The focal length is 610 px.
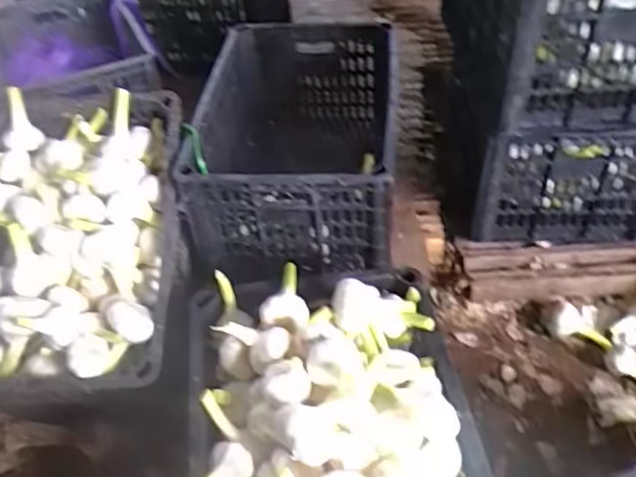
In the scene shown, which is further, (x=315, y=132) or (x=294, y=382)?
(x=315, y=132)

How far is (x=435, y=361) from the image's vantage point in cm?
67.7

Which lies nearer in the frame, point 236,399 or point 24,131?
point 236,399

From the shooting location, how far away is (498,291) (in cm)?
96.8

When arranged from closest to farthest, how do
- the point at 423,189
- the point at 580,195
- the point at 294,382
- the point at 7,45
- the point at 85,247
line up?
1. the point at 294,382
2. the point at 85,247
3. the point at 580,195
4. the point at 423,189
5. the point at 7,45

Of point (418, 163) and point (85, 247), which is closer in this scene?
point (85, 247)

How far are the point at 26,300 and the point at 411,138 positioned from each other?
753 millimetres

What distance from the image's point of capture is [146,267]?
2.680 feet

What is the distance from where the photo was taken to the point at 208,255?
908mm

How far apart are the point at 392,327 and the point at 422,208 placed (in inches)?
15.24

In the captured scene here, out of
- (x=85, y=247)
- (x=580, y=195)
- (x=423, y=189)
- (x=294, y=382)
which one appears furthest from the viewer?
(x=423, y=189)

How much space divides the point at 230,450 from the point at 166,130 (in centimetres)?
47.5

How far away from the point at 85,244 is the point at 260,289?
0.239 m

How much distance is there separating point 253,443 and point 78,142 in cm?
51.2

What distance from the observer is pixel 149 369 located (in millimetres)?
728

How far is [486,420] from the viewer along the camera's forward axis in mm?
868

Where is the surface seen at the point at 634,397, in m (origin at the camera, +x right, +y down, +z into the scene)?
(0.457, 0.230, 0.876)

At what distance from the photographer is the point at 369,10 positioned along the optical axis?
5.163 feet

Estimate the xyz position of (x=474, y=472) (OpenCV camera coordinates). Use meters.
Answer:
(0.156, 0.234, 0.603)

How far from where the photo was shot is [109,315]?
751mm

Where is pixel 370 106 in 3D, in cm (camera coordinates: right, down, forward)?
(9.9, -24.9, 114.0)

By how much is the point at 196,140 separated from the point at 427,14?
2.775 feet

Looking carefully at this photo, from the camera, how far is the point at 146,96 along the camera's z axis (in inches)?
33.68
